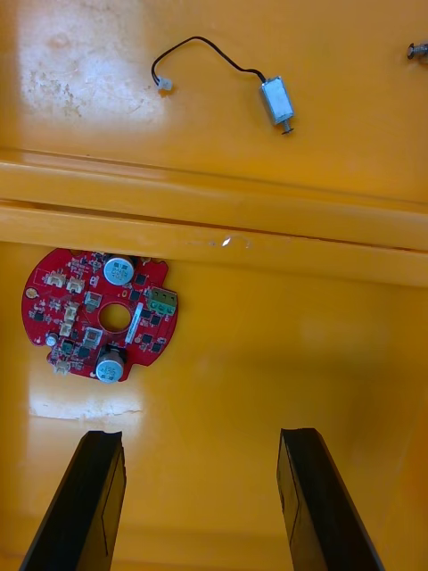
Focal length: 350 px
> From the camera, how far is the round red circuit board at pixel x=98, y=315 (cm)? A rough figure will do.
approximately 21 centimeters
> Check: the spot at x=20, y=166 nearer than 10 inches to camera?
yes
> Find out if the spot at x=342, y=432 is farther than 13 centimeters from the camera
yes
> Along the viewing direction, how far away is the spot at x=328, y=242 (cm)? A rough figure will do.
approximately 15 centimeters
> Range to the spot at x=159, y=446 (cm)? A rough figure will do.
approximately 25 centimeters
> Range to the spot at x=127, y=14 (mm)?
approximately 177 millimeters
